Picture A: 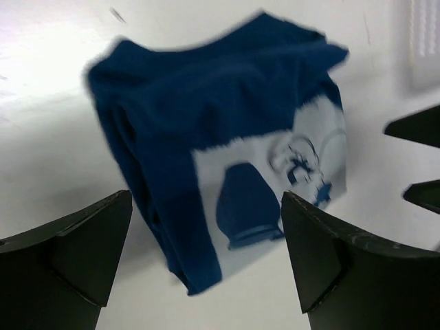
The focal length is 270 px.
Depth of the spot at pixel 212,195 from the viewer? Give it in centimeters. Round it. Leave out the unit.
22
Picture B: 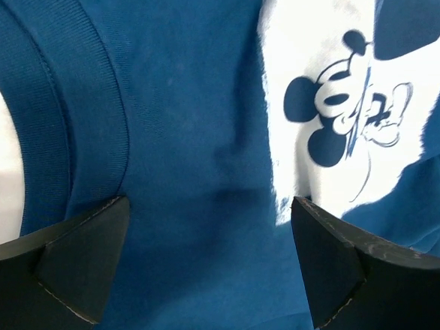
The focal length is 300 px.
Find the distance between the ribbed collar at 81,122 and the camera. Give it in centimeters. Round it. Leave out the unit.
12
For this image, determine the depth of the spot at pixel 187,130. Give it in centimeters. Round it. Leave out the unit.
14
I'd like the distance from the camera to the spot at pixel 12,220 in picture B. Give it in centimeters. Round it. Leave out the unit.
13
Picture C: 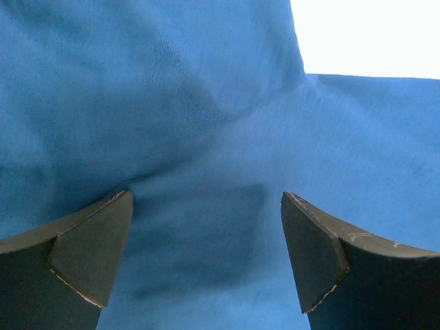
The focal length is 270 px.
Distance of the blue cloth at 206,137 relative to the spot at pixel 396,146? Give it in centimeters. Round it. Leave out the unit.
13
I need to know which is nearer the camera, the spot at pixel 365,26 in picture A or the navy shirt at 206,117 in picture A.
navy shirt at 206,117 in picture A
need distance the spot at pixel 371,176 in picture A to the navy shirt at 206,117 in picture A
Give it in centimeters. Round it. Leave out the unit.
33
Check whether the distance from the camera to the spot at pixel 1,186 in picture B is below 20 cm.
Yes
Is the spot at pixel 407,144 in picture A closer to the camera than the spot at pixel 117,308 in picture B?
No
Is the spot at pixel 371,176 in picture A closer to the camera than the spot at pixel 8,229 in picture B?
No
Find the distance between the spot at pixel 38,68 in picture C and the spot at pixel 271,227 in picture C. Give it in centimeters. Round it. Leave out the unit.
15
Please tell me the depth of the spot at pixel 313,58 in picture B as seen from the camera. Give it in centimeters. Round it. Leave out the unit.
16
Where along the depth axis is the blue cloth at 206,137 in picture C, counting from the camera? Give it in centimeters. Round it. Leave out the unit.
15
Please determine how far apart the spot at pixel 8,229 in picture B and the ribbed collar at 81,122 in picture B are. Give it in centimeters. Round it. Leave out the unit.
6
